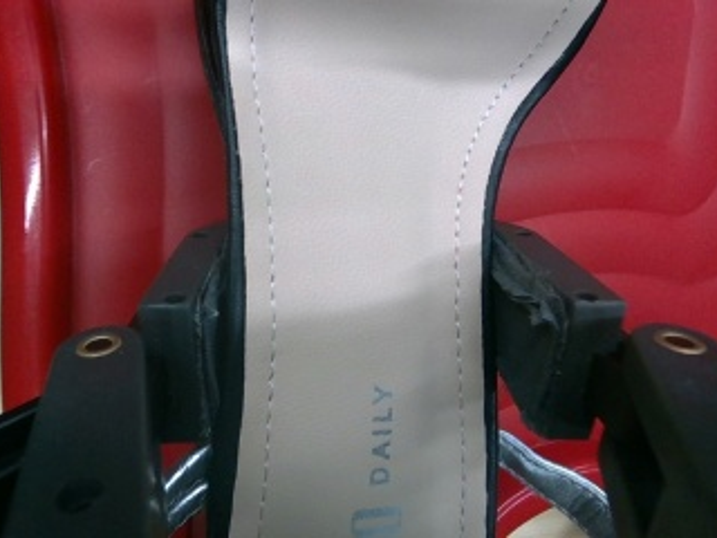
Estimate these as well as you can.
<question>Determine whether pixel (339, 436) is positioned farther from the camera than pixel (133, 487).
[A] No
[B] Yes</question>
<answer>B</answer>
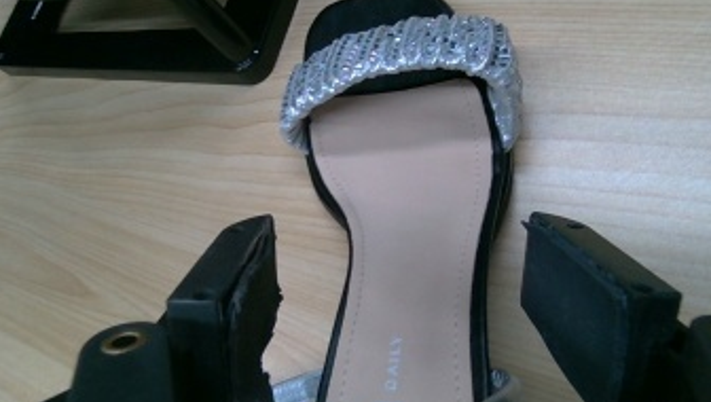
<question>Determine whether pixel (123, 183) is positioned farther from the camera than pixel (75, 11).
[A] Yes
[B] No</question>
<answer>B</answer>
